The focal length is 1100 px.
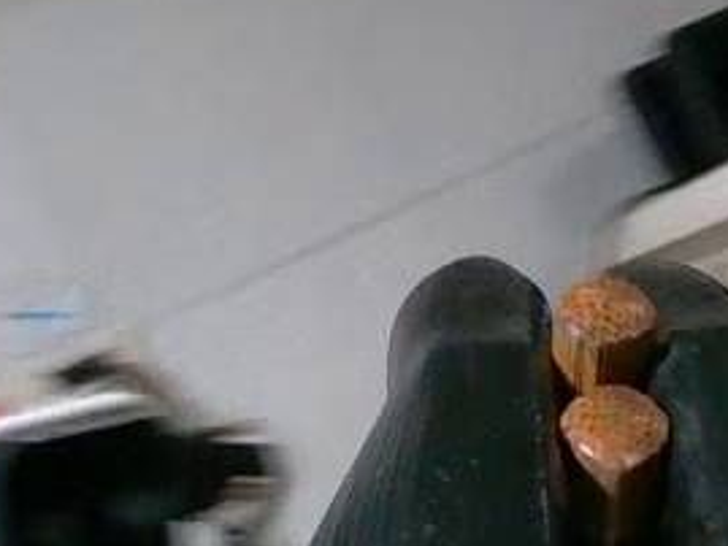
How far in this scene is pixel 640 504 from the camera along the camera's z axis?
68 mm

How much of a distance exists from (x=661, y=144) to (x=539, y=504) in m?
0.89

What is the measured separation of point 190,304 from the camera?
2.945 feet

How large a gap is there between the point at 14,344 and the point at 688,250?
0.53 meters

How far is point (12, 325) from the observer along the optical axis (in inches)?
34.62

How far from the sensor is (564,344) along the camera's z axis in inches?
3.05

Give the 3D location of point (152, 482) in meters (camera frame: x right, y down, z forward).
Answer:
(-0.049, 0.049, 0.266)

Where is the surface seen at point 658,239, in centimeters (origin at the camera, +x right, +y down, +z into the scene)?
(23.8, -2.7, 86.0)

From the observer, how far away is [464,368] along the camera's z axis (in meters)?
0.07

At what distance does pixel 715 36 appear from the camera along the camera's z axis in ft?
2.74

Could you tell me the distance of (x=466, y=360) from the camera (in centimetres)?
7.3

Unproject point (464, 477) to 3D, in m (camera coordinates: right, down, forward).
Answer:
(0.006, 0.012, 0.064)

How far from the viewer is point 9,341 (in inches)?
34.56

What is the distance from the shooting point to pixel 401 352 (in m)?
0.08
